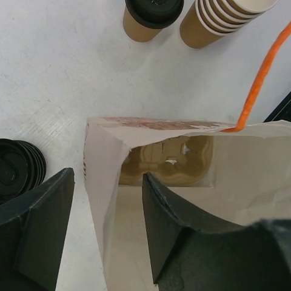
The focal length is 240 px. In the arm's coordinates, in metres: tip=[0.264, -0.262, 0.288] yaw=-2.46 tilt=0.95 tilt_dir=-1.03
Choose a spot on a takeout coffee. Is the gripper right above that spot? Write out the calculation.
Takeout coffee: at (153, 15)
Spot straight below the gripper: (83, 165)
Offset right in the image ≈ 0.088 m
Offset up in the image ≈ 0.215 m
Image right, in the arm's axes = (cos(yaw), sin(yaw)) = (cos(-2.46), sin(-2.46)) = (-0.777, -0.630)
Image up, in the arm's axes = (-sin(yaw), cos(yaw)) = (0.630, -0.777)
Move = offset right × image right + offset up × image up = 0.088 × (-0.777, -0.630) + 0.215 × (0.630, -0.777) = (0.067, -0.222) m
Target = tip + move = (0.264, -0.262) + (0.067, -0.222) = (0.331, -0.484) m
Distance to move = √(0.067² + (-0.222)²) = 0.232 m
Lined up (within 0.02 m)? 0.232 ≥ 0.02, so no
